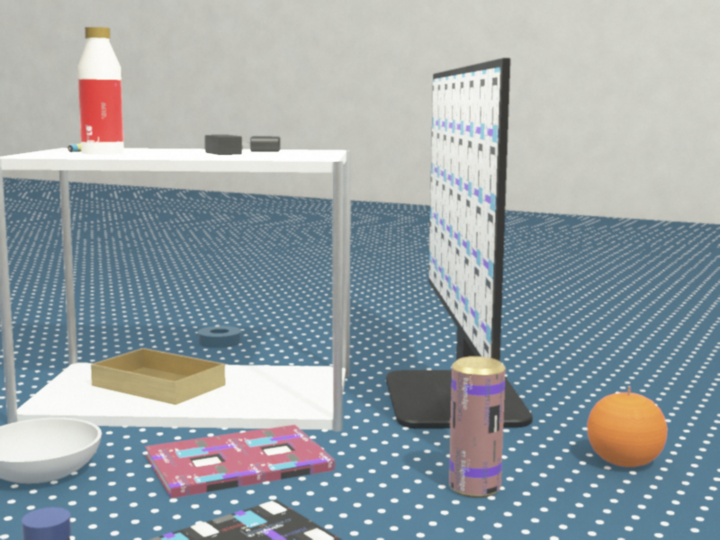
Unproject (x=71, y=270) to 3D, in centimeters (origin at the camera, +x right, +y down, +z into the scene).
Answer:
(-41.2, 0.1, 131.5)

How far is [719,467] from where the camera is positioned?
1008 mm

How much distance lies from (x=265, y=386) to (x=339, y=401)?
0.559 ft

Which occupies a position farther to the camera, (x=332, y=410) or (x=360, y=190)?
(x=360, y=190)

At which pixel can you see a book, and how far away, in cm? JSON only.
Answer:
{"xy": [237, 460], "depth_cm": 98.9}

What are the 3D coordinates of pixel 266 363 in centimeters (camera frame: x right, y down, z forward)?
(-14.1, 14.1, 139.7)

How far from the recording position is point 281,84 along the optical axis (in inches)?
149.48

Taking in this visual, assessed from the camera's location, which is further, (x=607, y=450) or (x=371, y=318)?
(x=371, y=318)

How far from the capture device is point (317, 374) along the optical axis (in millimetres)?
1294

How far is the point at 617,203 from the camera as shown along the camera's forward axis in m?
3.204

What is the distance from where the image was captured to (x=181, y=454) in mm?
1003

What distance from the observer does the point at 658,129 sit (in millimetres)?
3100

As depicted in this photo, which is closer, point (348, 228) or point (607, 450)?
point (607, 450)

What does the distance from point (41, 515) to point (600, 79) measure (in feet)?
9.462

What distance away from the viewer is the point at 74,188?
13.518 ft

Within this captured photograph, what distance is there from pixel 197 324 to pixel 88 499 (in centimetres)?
73.3

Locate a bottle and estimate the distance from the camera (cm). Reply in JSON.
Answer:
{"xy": [100, 95], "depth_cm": 112.9}

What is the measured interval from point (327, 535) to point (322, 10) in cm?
317.8

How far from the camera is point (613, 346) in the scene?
59.43 inches
